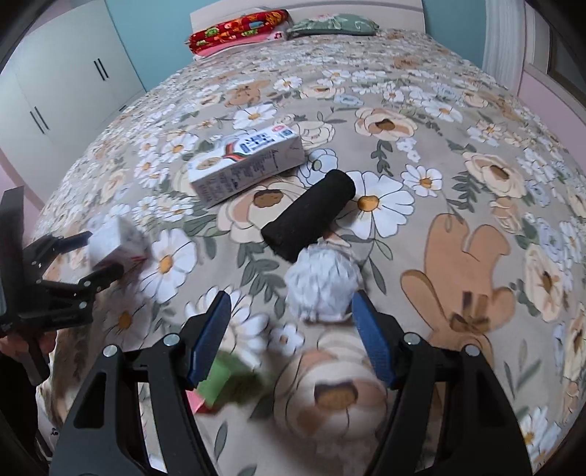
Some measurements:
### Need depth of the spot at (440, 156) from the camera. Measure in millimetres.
Roughly 203 mm from the viewpoint.

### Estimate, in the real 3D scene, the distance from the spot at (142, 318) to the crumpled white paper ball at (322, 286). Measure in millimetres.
Estimated: 170 mm.

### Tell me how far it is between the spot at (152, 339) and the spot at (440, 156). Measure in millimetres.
I get 346 mm.

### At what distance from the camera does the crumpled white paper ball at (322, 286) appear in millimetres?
Estimated at 118 mm.

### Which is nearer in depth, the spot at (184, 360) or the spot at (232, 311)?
It looks like the spot at (184, 360) is nearer.

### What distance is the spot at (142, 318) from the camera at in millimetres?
167 mm from the camera.

